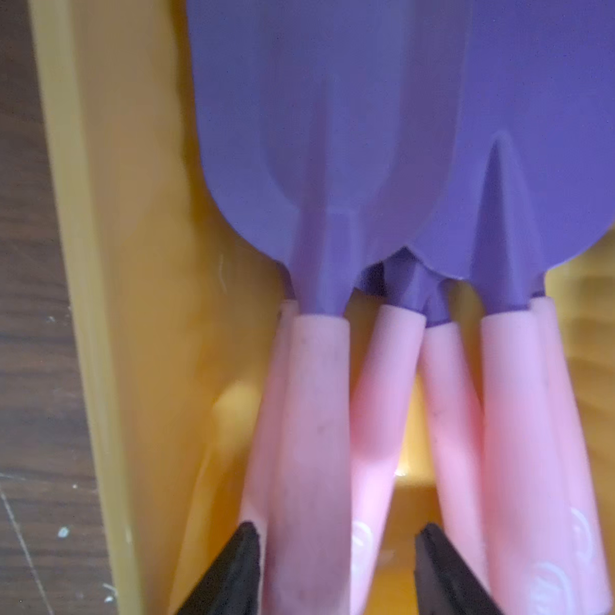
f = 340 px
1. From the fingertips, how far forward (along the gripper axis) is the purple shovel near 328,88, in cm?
4.6 cm.
